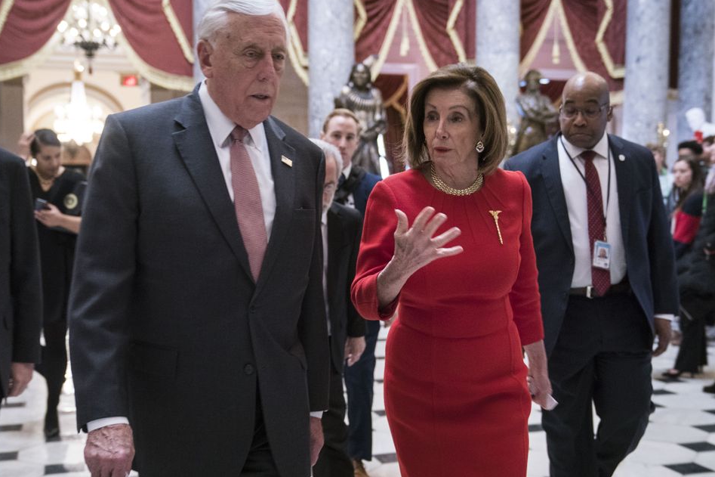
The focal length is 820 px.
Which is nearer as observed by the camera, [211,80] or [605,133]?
[211,80]

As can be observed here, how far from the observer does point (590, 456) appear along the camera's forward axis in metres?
3.16

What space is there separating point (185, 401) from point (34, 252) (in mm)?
1191

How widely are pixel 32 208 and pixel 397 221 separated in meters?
1.30

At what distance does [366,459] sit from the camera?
4111mm

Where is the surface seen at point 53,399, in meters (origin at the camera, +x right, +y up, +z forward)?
(-1.88, -0.99, 5.01)

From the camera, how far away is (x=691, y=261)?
21.3ft

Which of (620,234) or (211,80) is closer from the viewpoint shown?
(211,80)

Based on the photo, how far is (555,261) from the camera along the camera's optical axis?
10.0 feet

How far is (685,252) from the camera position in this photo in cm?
683

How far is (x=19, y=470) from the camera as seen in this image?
434 centimetres

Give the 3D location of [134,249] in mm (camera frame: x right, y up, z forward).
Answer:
(-477, -24, 1749)

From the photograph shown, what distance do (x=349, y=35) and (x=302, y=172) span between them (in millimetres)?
10954

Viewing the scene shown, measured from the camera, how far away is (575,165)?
124 inches

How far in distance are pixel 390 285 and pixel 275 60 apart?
611 mm

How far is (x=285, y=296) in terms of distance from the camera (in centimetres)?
185

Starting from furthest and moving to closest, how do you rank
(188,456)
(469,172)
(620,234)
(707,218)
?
(707,218)
(620,234)
(469,172)
(188,456)

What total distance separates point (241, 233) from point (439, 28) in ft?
40.4

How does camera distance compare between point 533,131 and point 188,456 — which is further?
point 533,131

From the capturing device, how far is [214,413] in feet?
5.79

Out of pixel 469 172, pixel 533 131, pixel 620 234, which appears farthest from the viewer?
pixel 533 131

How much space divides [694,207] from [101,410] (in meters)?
6.14

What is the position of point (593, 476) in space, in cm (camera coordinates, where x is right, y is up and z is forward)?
(92, -93, 317)
